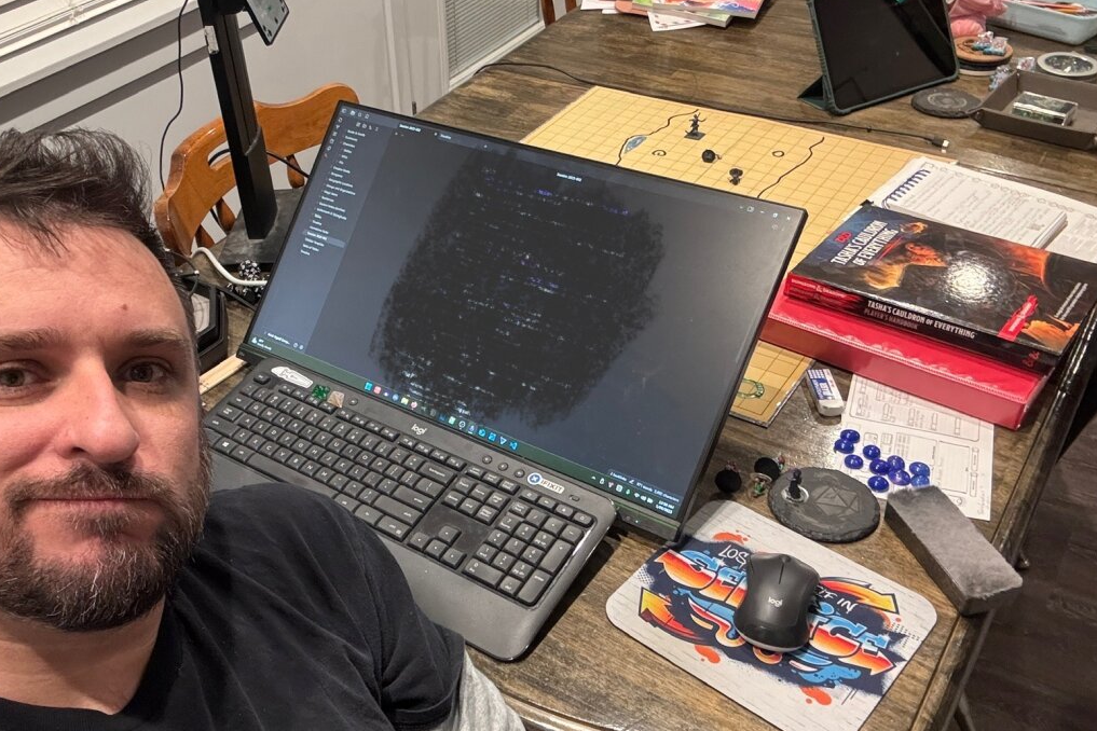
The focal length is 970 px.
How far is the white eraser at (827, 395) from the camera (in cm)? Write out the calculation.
Edges: (813, 366), (836, 418)
Physical size ~ 6.7 cm
Size in pixels = sqrt((836 - 813)**2 + (418 - 366)**2) = 57 px
Depth = focal length * physical size / size in pixels = 970 * 6.7 / 57 = 114.0 cm
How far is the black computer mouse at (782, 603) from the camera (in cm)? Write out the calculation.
Edges: (786, 555), (767, 651)
Physical size ~ 8.7 cm
Size in pixels = sqrt((786 - 767)**2 + (651 - 555)**2) = 98 px
Depth = focal length * physical size / size in pixels = 970 * 8.7 / 98 = 86.1 cm
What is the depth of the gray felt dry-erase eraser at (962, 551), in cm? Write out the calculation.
Edges: (903, 488), (999, 605)
Physical size ~ 14.4 cm
Size in pixels = sqrt((999 - 903)**2 + (605 - 488)**2) = 151 px
Depth = focal length * physical size / size in pixels = 970 * 14.4 / 151 = 92.5 cm
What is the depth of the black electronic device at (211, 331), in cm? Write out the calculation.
Edges: (198, 280), (209, 369)
Physical size ~ 12.1 cm
Size in pixels = sqrt((209 - 198)**2 + (369 - 280)**2) = 90 px
Depth = focal length * physical size / size in pixels = 970 * 12.1 / 90 = 130.4 cm
